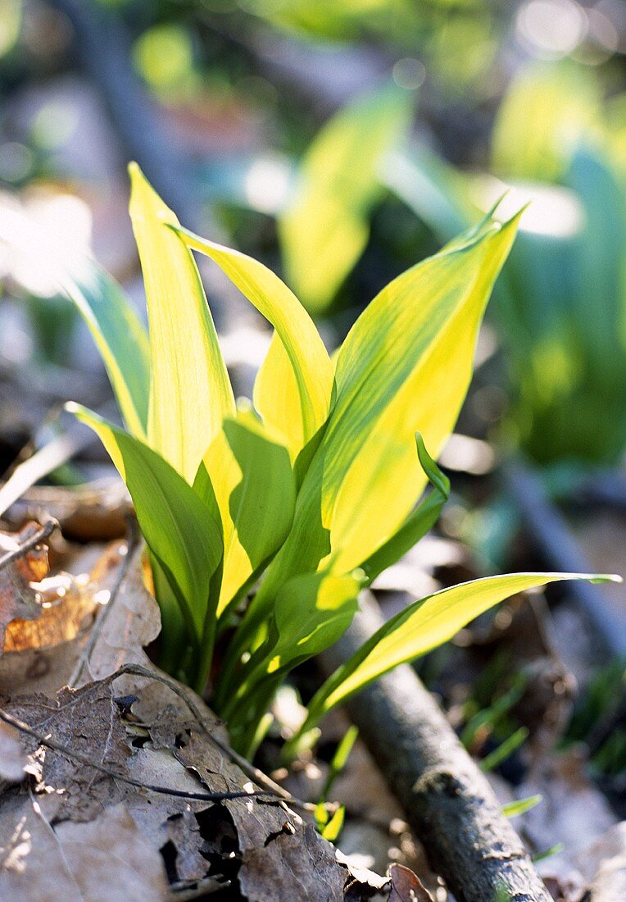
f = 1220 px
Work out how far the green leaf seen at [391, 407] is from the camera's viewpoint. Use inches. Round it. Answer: 12 in
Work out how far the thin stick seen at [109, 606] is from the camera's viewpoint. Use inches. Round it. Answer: 13 in
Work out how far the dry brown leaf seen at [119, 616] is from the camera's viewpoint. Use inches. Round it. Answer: 13 in
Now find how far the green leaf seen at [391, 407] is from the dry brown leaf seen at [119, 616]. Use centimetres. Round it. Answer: 9 cm
